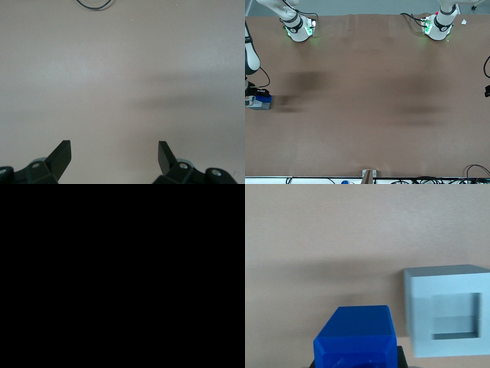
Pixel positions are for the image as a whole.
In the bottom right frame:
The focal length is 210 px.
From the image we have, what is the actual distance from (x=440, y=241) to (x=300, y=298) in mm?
214

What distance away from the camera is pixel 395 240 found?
27.8 centimetres

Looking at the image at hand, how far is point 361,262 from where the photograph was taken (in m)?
0.29

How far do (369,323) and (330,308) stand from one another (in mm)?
169

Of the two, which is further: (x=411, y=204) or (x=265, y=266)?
(x=265, y=266)

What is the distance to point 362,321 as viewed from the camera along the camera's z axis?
14.5cm

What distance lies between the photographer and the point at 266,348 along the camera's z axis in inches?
12.39

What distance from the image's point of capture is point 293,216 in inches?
11.13

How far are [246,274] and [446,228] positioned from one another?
0.947ft

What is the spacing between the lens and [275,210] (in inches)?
11.15

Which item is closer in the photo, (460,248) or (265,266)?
(460,248)

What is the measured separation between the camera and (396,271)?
284 mm

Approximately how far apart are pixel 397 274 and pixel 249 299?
21.8 centimetres

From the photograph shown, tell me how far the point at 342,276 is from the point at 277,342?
14.5 centimetres

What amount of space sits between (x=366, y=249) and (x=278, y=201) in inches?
5.33

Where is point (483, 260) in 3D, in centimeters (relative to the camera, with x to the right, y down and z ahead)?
(16.0, -2.1, 27.4)

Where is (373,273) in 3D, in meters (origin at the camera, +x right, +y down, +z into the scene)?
(0.010, -0.004, 0.287)

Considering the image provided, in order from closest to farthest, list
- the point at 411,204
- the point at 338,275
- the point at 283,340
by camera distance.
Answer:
the point at 411,204 < the point at 338,275 < the point at 283,340

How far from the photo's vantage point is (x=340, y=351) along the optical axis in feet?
0.36

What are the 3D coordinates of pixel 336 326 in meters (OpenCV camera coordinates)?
(-0.020, 0.034, 0.137)

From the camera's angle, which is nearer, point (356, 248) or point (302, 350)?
point (356, 248)

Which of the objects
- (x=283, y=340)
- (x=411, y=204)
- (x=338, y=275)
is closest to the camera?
(x=411, y=204)

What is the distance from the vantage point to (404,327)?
0.29 metres
